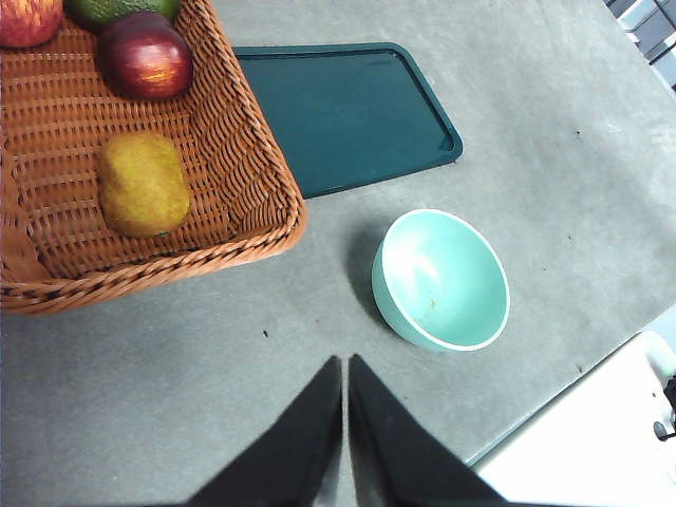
(1) Does the dark red fruit at 146,54 lie within pixel columns 0 to width / 2?
[A] no
[B] yes
Solution: B
(2) If I nudge the golden fruit horizontally to decrease its separation from the gripper, does it move left or right?
[A] right
[B] left
Solution: A
(3) Which side of the photo, top or bottom, should a crop start from so that the dark red fruit at 146,54 disappears before the golden fruit?
[A] top
[B] bottom
Solution: A
(4) On which side should I place a label so it sits over the dark red fruit at 146,54, left or right?
[A] left
[B] right
Solution: A
(5) Suppose the photo is turned upside down. Does the dark red fruit at 146,54 end up nearer the top than the golden fruit?
[A] yes
[B] no
Solution: B
